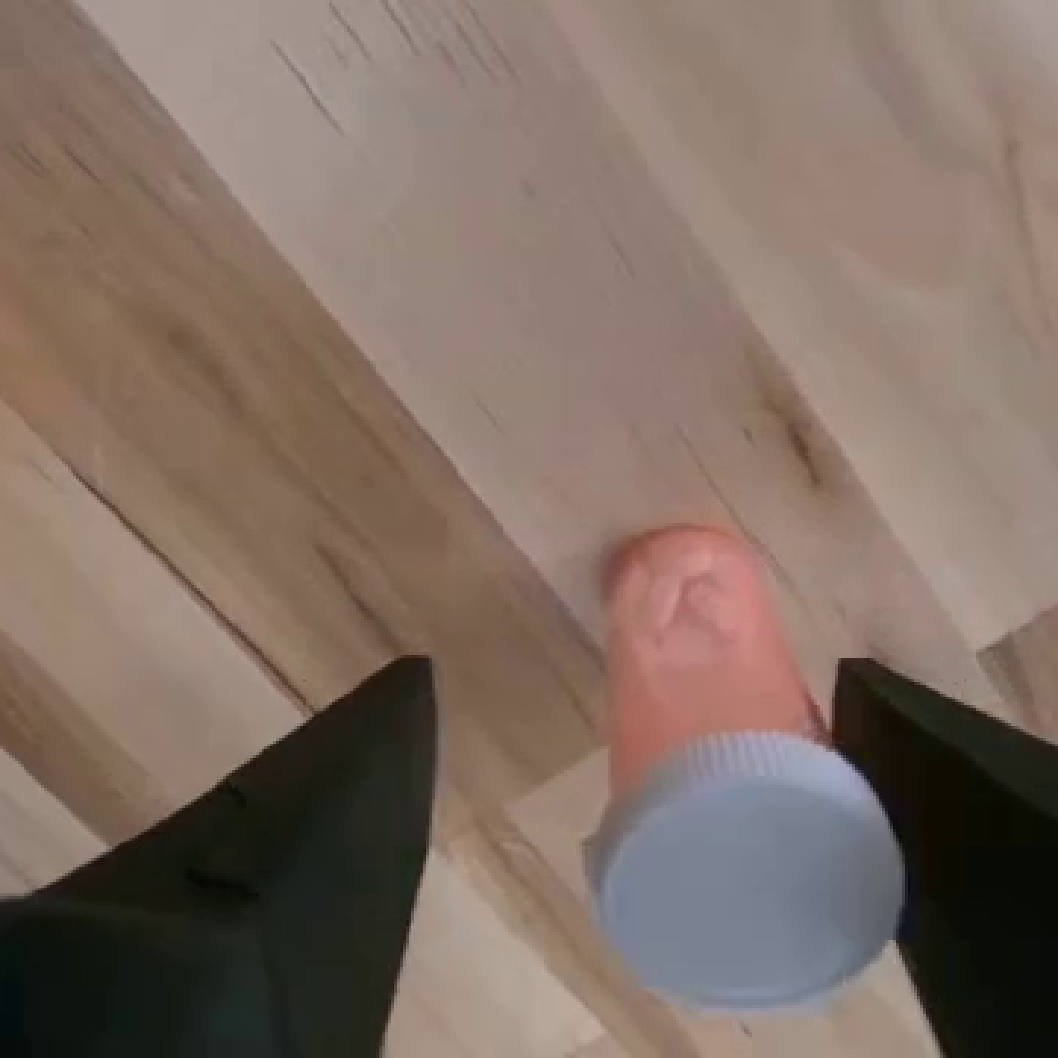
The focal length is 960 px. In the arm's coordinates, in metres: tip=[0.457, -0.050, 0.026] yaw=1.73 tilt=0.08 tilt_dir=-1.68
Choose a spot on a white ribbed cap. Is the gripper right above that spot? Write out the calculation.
White ribbed cap: pixel (747, 871)
Going straight down, the gripper lands at: (647, 694)
Error right in the image ≈ 0.008 m
Error up in the image ≈ 0.001 m
Image right, in the arm's axes = (cos(yaw), sin(yaw)) = (cos(1.73), sin(1.73)) = (-0.159, 0.987)
Image up, in the arm's axes = (-sin(yaw), cos(yaw)) = (-0.987, -0.159)
Move = error right × image right + error up × image up = 0.008 × (-0.159, 0.987) + 0.001 × (-0.987, -0.159) = (-0.002, 0.008) m
New position = tip + move = (0.457, -0.050) + (-0.002, 0.008) = (0.455, -0.042) m
Length of the move = √((-0.002)² + 0.008²) = 0.008 m
Lined up (within 0.02 m)? 0.008 < 0.02, so yes
